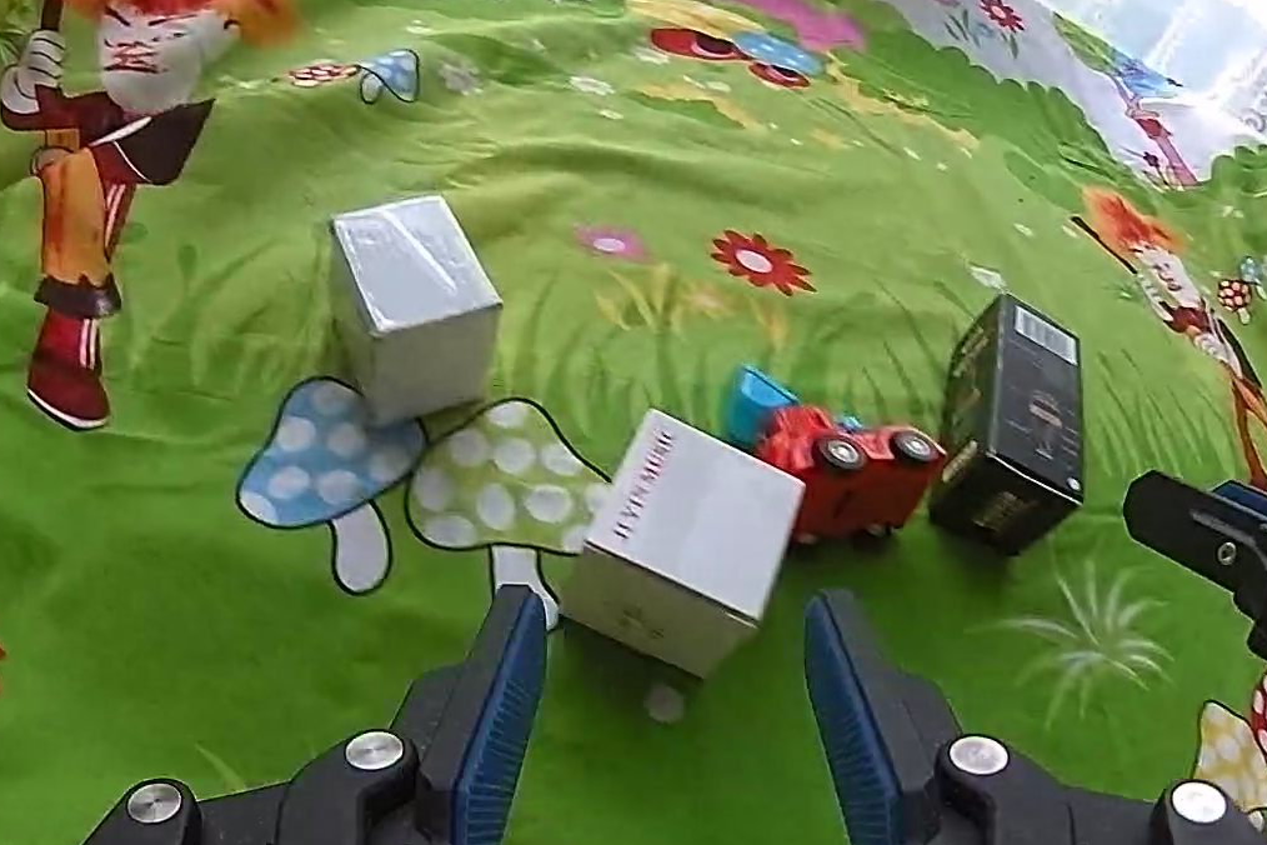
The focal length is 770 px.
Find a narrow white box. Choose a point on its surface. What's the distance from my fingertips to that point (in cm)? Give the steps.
Where the fingertips would meet: pixel (668, 604), depth ≈ 13.1 cm
Narrow white box: pixel (686, 540), depth ≈ 16.1 cm
Ahead = object depth - fingertip depth = 16.1 - 13.1 = 3.0 cm
Right of the fingertips ≈ 0.4 cm
Down from the fingertips ≈ -0.6 cm
Total distance = √(ahead² + right² + down²) = √(3.0² + 0.4² + (-0.6)²) = 3.1 cm
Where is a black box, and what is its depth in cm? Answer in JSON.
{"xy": [1006, 484], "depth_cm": 21.9}
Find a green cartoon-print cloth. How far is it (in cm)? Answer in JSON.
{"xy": [75, 523], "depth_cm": 14.7}
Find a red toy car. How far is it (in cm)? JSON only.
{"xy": [860, 478], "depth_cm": 20.4}
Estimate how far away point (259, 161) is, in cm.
23.5
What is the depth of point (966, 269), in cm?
34.2
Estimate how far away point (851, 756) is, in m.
0.086
